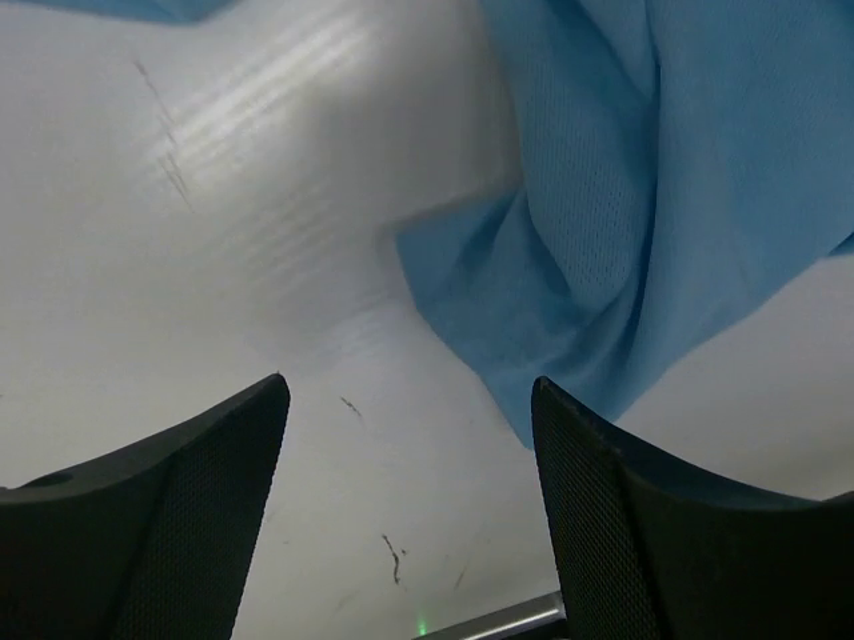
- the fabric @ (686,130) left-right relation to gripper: right
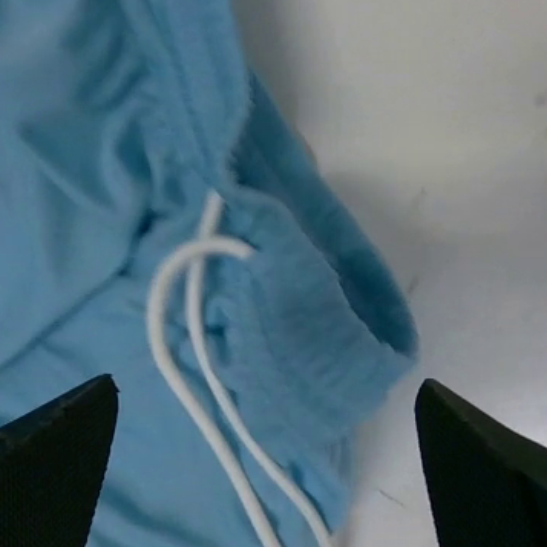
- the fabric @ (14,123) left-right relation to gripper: left
